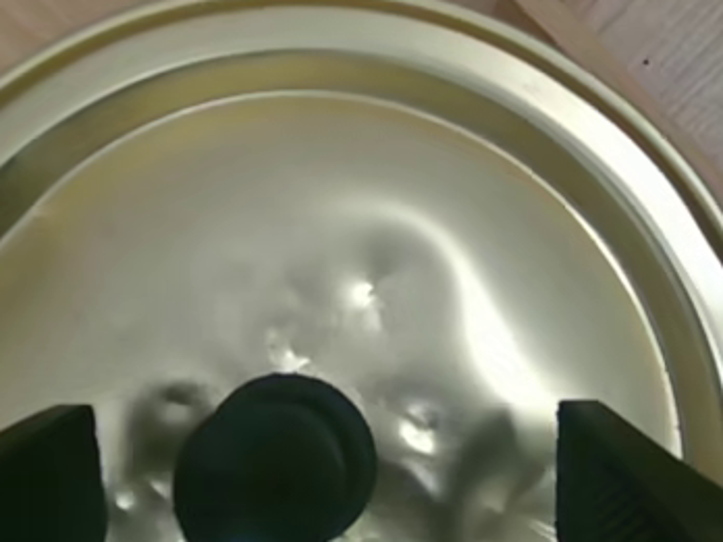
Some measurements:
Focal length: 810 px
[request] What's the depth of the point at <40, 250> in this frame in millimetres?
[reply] It's 147 mm away.
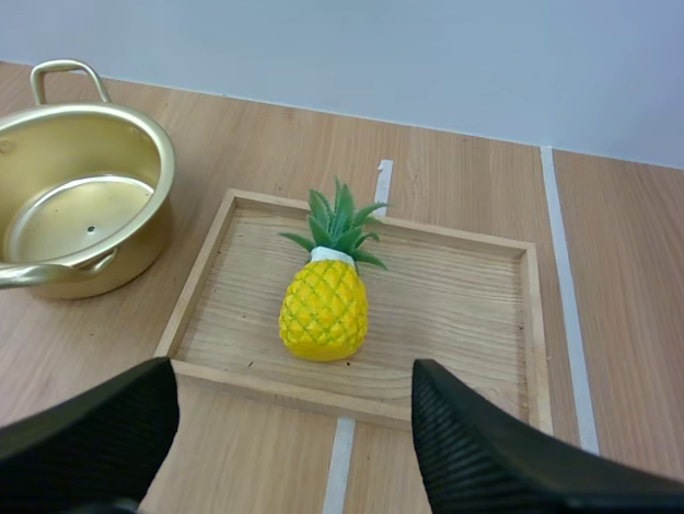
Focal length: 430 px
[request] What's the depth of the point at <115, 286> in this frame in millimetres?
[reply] It's 320 mm away.
